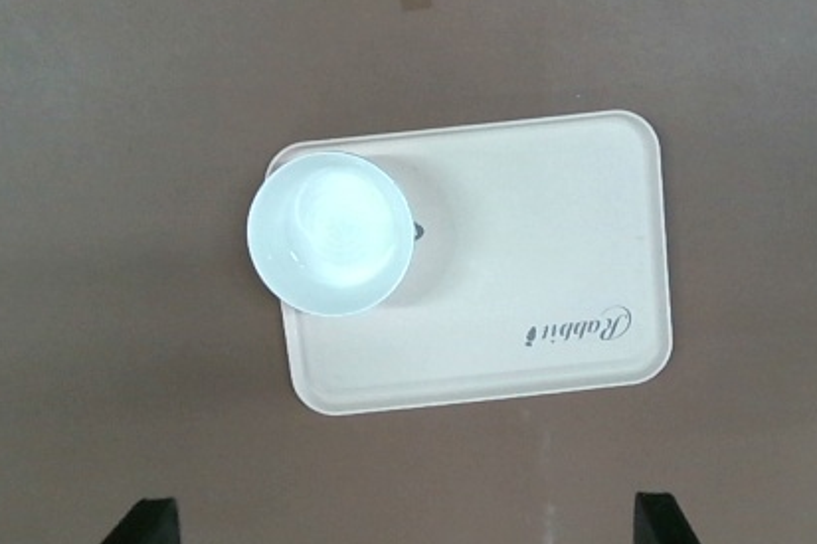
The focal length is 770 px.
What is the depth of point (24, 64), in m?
0.584
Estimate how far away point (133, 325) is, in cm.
61.4
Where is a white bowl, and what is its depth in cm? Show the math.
Pixel: (331, 220)
Edges: (248, 234), (414, 234)
Span in pixels = 414 - 248 = 166 px
Actual span: about 11.9 cm
Depth = focal length * actual span / span in pixels = 770 * 11.9 / 166 = 55.2 cm
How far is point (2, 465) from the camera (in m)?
0.628
